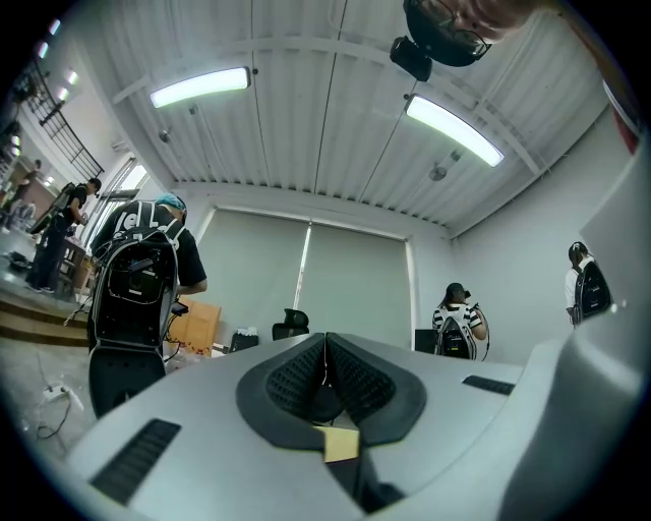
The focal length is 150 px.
- Distance of pixel <247, 134> from the lens (m)?
- 1.62 meters
- I'd like to know which is nearer the camera: pixel <233, 317> or pixel <433, 266>.
- pixel <233, 317>
- Please determine how far apart pixel <202, 147> and pixel <233, 317> are. Measure in m.
- 2.73 meters
- Identify whichever of pixel <313, 132> and pixel <367, 333> lies farther from the camera.
- pixel <367, 333>
- the depth at pixel <202, 147> (m)?
- 1.71 meters
